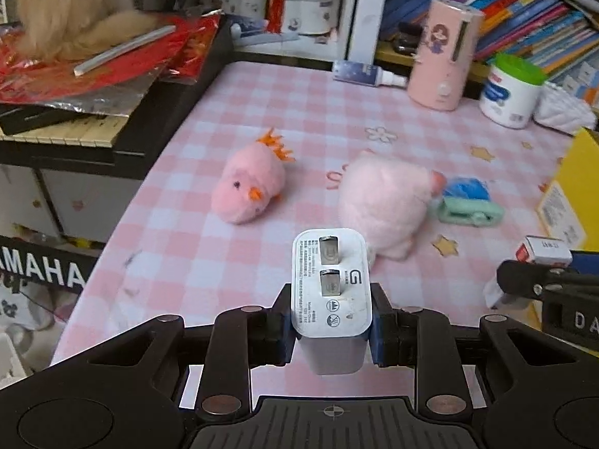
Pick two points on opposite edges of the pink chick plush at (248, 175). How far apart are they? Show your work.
Actual span ≈ 5.5 cm
Edges: (228, 158), (274, 198)
Span in the image = √((274 − 228)² + (198 − 158)²) = 61 px
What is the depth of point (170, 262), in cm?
28.9
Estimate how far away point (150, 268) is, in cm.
28.1
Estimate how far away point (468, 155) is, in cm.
48.9
